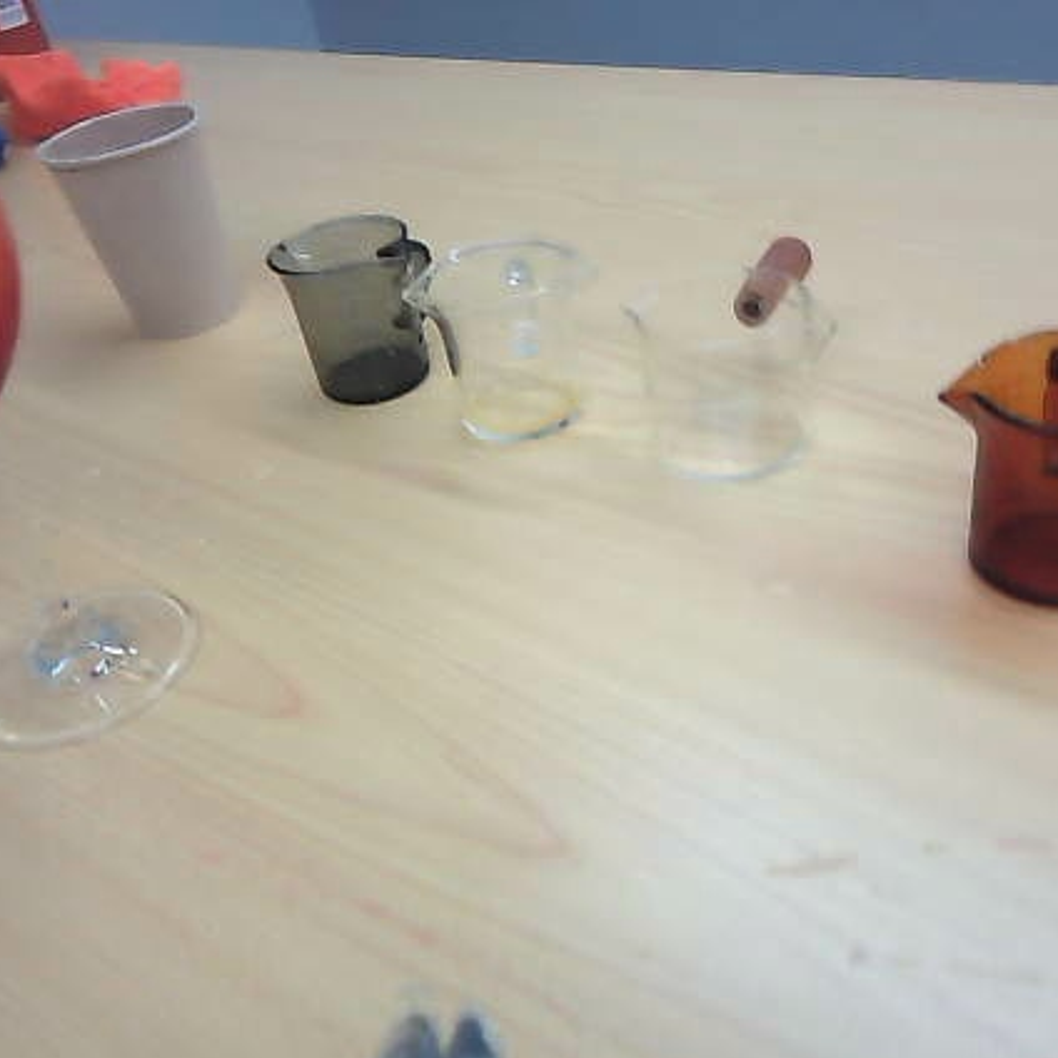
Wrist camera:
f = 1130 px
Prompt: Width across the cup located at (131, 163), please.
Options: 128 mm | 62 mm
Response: 62 mm

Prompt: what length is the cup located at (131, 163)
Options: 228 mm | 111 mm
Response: 111 mm

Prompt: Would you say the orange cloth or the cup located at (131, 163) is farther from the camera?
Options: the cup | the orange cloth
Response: the orange cloth

